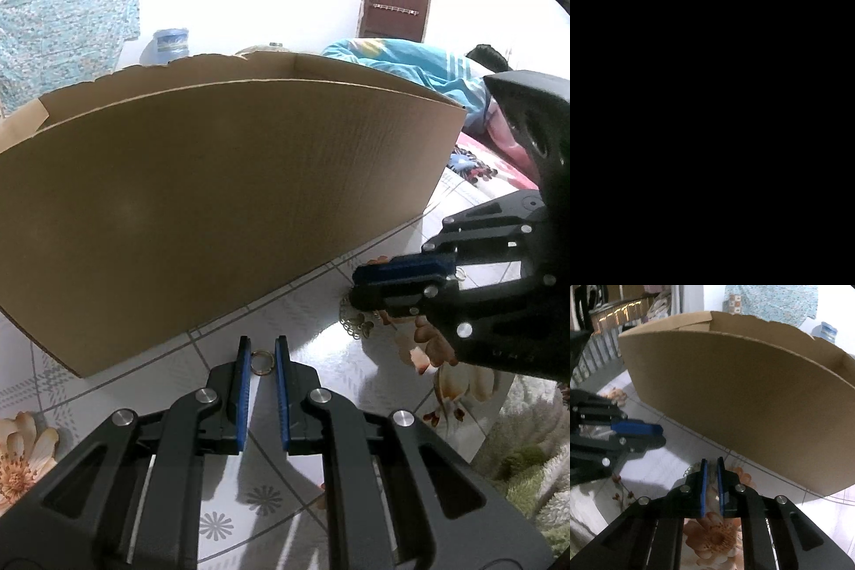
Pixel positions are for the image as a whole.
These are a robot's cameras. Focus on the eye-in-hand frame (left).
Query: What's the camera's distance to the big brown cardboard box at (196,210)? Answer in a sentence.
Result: The distance from the camera to the big brown cardboard box at (196,210) comes out to 8.2 cm.
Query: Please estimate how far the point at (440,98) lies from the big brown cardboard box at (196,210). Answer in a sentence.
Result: The distance of the point at (440,98) from the big brown cardboard box at (196,210) is about 22.3 cm.
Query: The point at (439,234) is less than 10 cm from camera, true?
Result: No
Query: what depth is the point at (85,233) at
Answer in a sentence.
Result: As far as I can tell, the point at (85,233) is 6.1 cm from the camera.
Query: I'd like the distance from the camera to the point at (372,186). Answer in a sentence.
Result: From the viewpoint of this photo, the point at (372,186) is 13.6 cm away.
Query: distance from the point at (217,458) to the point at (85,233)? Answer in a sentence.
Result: In the real scene, the point at (217,458) and the point at (85,233) are separated by 10.3 cm, point to point.
